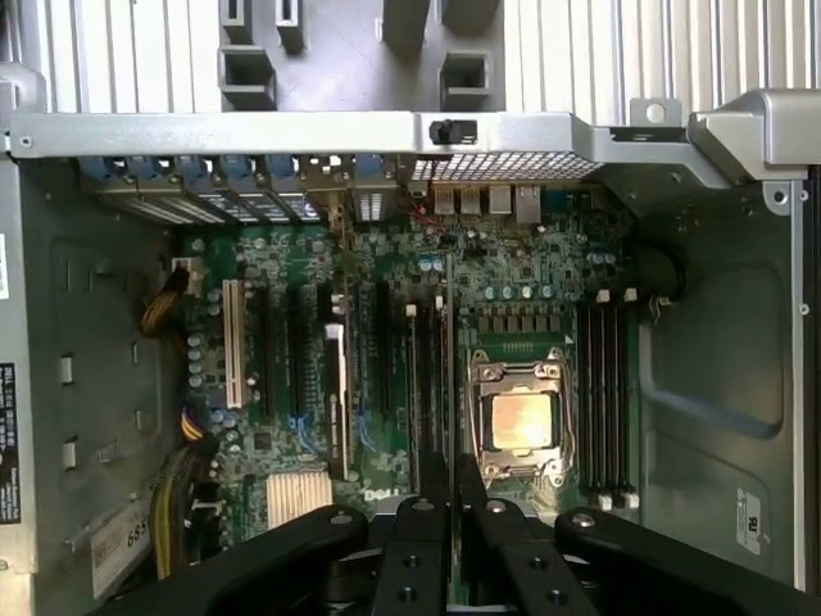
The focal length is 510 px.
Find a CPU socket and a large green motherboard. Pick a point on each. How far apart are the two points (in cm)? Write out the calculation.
CPU socket: at (520, 401), depth ≈ 35.8 cm
Large green motherboard: at (445, 307), depth ≈ 34.7 cm
Gap across the image ≈ 8.5 cm
Depth gap = 35.8 - 34.7 = 1.1 cm
Distance = sqrt(gap across the image^2 + depth gap^2) = sqrt(8.5^2 + 1.1^2) = 8.6 cm
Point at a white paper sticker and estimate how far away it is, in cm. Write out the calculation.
Pixel: (748, 516)
Edges: (749, 493), (749, 551)
Size in pixels = 551 - 493 = 58 px
Physical size ≈ 3.1 cm
Distance = focal length * physical size / size in pixels = 510 * 3.1 / 58 = 27.3 cm
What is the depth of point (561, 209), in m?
0.363
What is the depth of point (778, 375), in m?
0.235
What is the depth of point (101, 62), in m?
0.355
